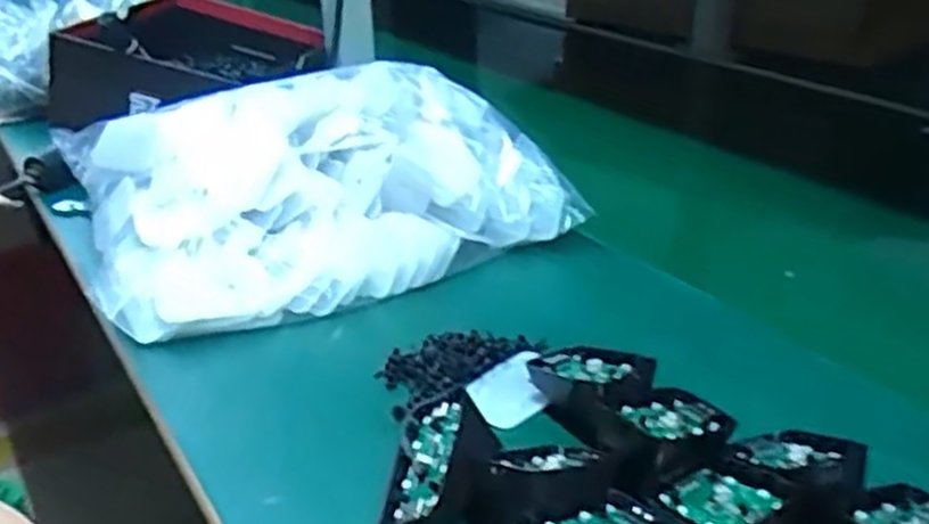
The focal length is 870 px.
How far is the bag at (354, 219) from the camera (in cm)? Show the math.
Edge pixels: (91, 283), (594, 211)
Actual size ≈ 39.6 cm
Apparent size = sqrt((594 - 91)^2 + (283 - 211)^2) = 508 px
Distance = focal length * actual size / apparent size = 870 * 39.6 / 508 = 67.8 cm
